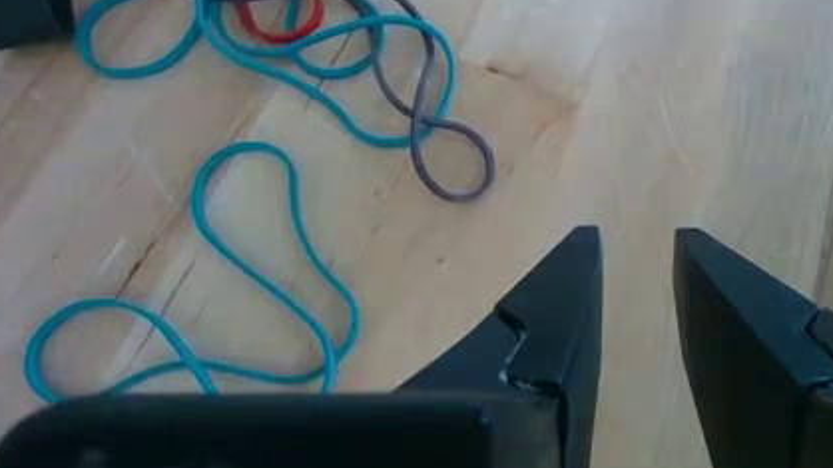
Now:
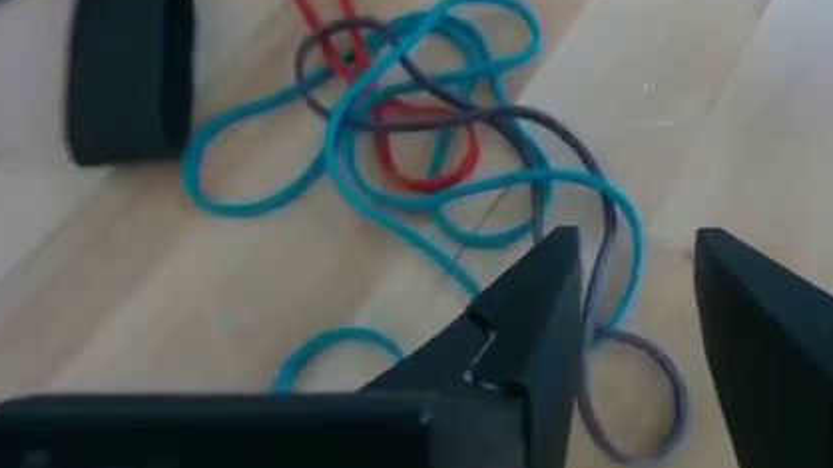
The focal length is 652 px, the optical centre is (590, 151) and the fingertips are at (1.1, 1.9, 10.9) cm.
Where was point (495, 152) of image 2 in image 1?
[335, 8]
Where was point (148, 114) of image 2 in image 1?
[39, 2]
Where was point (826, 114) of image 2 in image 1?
out of view
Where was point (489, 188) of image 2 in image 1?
[335, 34]
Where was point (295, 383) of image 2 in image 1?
[206, 189]
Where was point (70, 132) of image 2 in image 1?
out of view
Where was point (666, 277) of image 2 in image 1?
[474, 84]
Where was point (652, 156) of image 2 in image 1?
[458, 0]
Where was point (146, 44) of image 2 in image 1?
out of view
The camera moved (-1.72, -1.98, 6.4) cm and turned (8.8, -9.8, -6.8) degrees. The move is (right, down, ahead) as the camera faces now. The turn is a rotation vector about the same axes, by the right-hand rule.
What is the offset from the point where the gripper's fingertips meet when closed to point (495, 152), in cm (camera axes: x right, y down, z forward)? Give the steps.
Same point in image 1: (335, 8)
Lens distortion: small
Corrected for the turn = (335, 8) rotated by (-8.8, 9.8, 6.8) degrees = (472, 94)
Parallax in y = 94 - 152 = -58 px
Pixels from centre = 94 - 151 = -57 px
Depth = (focal length · move down - pixels from centre · move ahead) / parallax = (652 · (-1.98) - (-57) · 6.4) / (-58) = (-1290.96 - (-364.8)) / (-58) = -926.16 / (-58) = 16.0 cm
Right of the camera = (x - centre x) · depth / focal length = (495 - 590) · 16.0 / 652 = -2.3 cm
Down from the camera = (y - centre y) · depth / focal length = (152 - 151) · 16.0 / 652 = 0.0 cm
From the fingertips = (right, down, depth) - fingertips = (-2.3, 0.0, 16.0) - (1.1, 1.9, 10.9) = (-3.4, -1.9, 5.1) cm
Is that point where the fingertips would close? no
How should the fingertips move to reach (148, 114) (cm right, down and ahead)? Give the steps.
Same point in image 1: (39, 2)
Lens distortion: small
Corrected for the turn = (39, 2) rotated by (-8.8, 9.8, 6.8) degrees = (231, 66)
Parallax in x = 231 - 148 = 83 px
Pixels from centre = 231 - 590 = -359 px
Depth = (focal length · move right - pixels from centre · move ahead) / parallax = (652 · (-1.72) - (-359) · 6.4) / 83 = (-1121.44 - (-2297.6)) / 83 = 1176.16 / 83 = 14.2 cm
Right of the camera = (x - centre x) · depth / focal length = (148 - 590) · 14.2 / 652 = -9.6 cm
Down from the camera = (y - centre y) · depth / focal length = (114 - 151) · 14.2 / 652 = -0.8 cm
From the fingertips = (right, down, depth) - fingertips = (-9.6, -0.8, 14.2) - (1.1, 1.9, 10.9) = (-10.7, -2.7, 3.3) cm
Is that point where the fingertips would close? no
